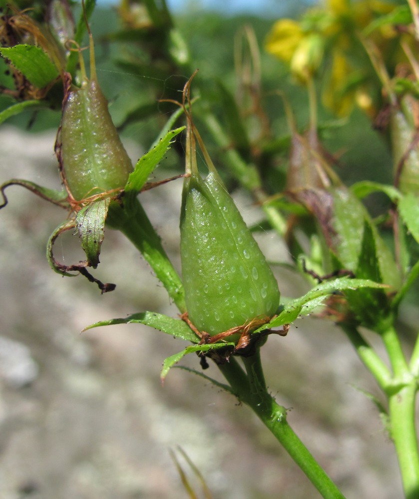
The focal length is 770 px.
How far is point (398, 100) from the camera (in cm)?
5.3
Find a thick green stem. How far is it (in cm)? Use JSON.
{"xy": [147, 246], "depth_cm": 4.2}
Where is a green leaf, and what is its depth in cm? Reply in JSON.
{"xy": [316, 300], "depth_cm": 3.9}
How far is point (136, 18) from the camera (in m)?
0.060
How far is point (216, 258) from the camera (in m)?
0.038
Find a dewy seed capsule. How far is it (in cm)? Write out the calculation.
Position in the image: (220, 258)
Opposite edges: (189, 125), (238, 324)
Apparent size = √((238 − 189)² + (324 − 125)²) = 205 px
Actual size ≈ 1.0 cm
Depth = focal length × actual size / apparent size = 770 × 1.0 / 205 = 3.8 cm
